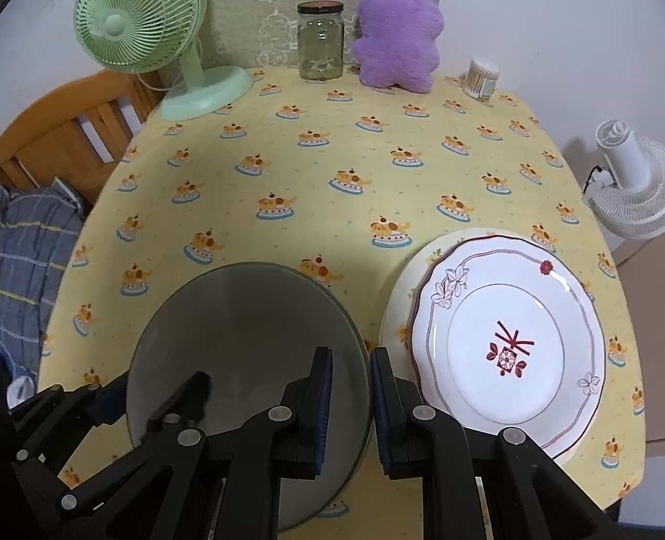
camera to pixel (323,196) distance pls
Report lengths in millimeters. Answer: In camera coordinates, pixel (323,196) has a depth of 294 millimeters.
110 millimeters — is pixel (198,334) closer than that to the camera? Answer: No.
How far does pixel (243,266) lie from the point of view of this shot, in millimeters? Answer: From the look of it, pixel (243,266) is 148 millimeters from the camera.
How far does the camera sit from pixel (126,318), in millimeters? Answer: The image puts pixel (126,318) at a depth of 232 millimeters.
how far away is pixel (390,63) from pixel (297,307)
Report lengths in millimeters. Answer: The direct distance between pixel (297,307) and pixel (390,63) works out to 415 millimeters.
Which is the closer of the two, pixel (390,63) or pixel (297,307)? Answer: Between pixel (390,63) and pixel (297,307), the one closer to the camera is pixel (297,307).
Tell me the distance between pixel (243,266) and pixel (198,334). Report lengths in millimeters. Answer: Straight-line distance, pixel (243,266) to pixel (198,334): 48 millimeters.
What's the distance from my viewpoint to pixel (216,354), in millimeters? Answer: From the lens, pixel (216,354) is about 152 millimeters away.
